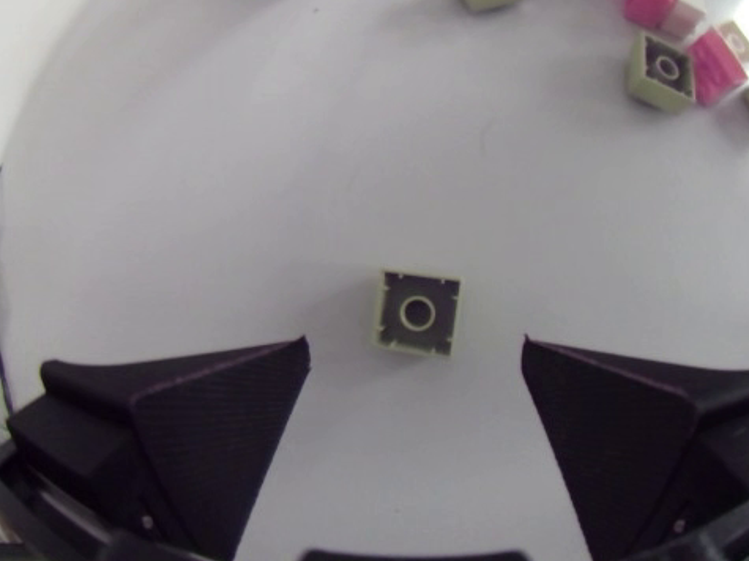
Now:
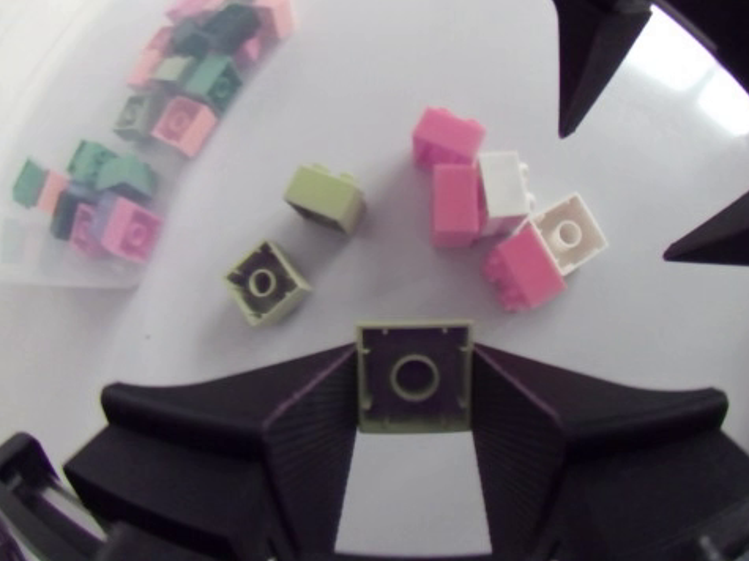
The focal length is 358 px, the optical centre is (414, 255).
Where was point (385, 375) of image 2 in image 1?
moved
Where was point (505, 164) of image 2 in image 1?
out of view
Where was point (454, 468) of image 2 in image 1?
[618, 196]
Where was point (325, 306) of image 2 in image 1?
[530, 17]
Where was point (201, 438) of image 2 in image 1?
on the gripper
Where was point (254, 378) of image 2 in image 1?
on the gripper
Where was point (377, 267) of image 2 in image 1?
[580, 11]
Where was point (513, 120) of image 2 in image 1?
out of view
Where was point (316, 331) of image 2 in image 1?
[516, 30]
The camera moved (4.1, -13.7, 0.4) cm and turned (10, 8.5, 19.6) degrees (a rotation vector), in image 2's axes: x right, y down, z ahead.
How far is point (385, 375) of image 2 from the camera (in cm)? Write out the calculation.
Match in image 1: it moved, so can't triangulate
Depth by eye ~ 9.7 cm
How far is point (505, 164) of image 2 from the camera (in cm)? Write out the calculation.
Match in image 1: out of view, so can't triangulate
Depth by eye ~ 15.9 cm
